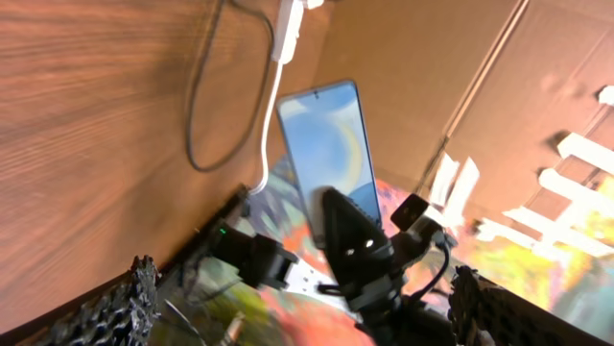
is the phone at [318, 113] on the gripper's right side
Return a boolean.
True
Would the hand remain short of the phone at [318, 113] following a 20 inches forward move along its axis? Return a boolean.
False
